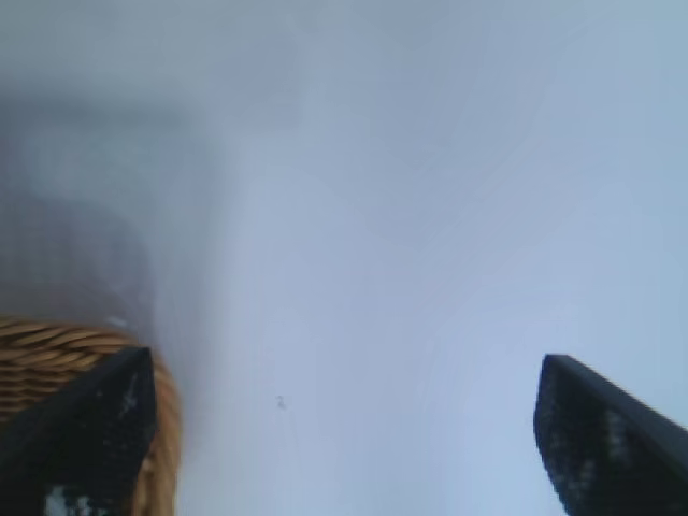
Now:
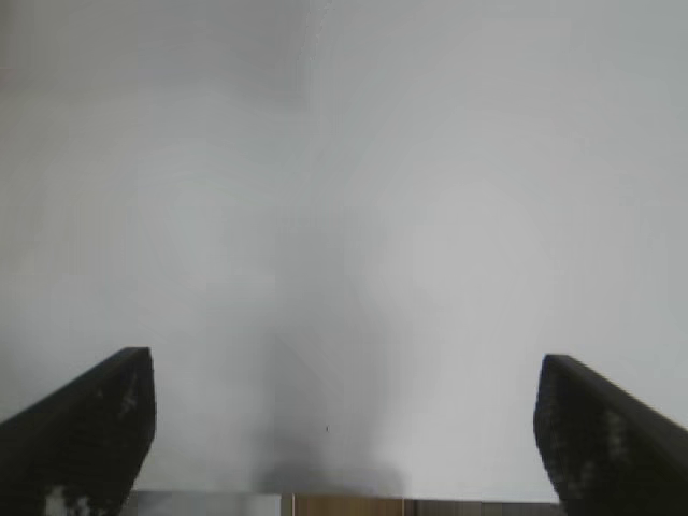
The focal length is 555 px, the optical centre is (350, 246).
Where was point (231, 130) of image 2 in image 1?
out of view
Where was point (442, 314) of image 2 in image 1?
out of view
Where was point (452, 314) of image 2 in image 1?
out of view
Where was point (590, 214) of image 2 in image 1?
out of view
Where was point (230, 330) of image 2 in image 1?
out of view
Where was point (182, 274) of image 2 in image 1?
out of view
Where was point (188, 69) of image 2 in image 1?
out of view
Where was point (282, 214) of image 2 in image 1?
out of view
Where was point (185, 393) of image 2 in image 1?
out of view
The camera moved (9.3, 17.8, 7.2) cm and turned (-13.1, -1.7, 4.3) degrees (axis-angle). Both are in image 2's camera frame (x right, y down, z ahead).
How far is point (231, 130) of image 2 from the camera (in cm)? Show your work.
Same point in image 1: out of view, so can't triangulate
Estimated depth ≈ 27.4 cm
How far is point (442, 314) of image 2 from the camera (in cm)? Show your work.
Same point in image 1: out of view, so can't triangulate
Estimated depth ≈ 30.4 cm
